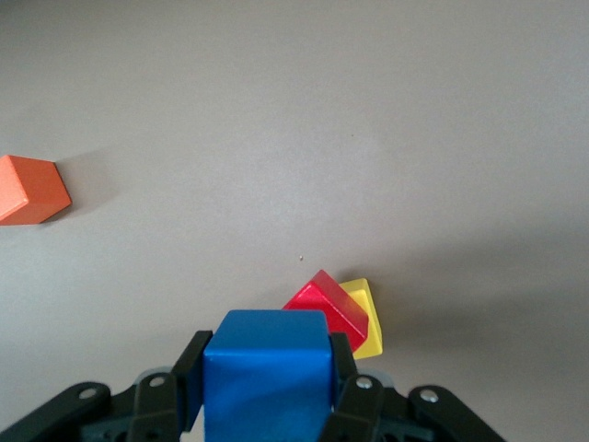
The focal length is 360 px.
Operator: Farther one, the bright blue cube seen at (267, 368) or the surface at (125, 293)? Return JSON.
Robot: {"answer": "surface at (125, 293)"}
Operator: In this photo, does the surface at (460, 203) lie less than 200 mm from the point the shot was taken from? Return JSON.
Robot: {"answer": false}
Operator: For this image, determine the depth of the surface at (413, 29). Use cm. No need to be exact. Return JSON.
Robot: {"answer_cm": 29}
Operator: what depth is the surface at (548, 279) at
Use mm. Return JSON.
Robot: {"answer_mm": 278}
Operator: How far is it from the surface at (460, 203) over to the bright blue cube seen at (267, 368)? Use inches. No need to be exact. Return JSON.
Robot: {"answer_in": 9}
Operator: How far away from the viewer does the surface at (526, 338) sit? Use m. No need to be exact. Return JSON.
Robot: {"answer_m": 0.28}
